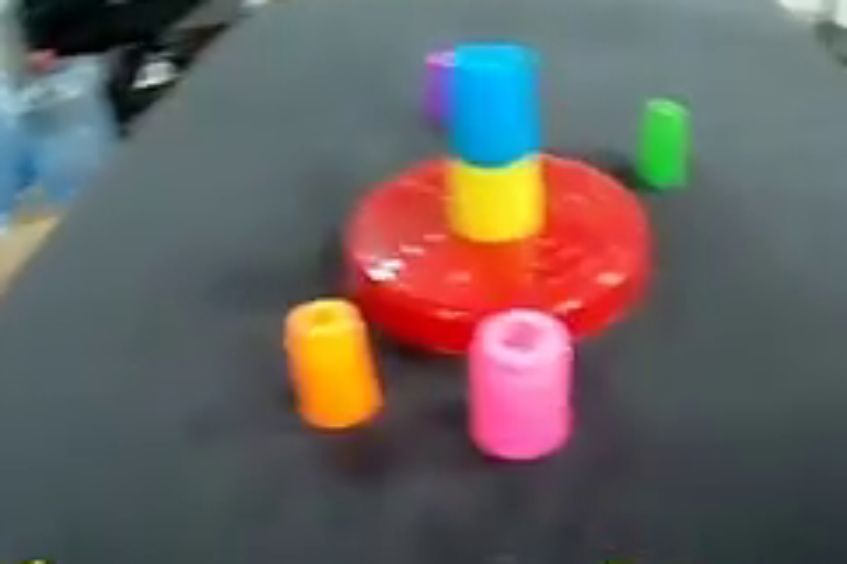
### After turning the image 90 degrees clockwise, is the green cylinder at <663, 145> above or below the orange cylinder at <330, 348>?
below

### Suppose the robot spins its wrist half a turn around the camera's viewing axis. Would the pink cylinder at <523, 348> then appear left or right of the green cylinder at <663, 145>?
right

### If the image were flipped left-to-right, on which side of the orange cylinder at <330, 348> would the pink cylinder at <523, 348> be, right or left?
left

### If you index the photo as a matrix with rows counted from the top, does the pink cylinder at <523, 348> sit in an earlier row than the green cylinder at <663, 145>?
no

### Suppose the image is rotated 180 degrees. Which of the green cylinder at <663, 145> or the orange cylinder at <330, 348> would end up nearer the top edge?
the orange cylinder

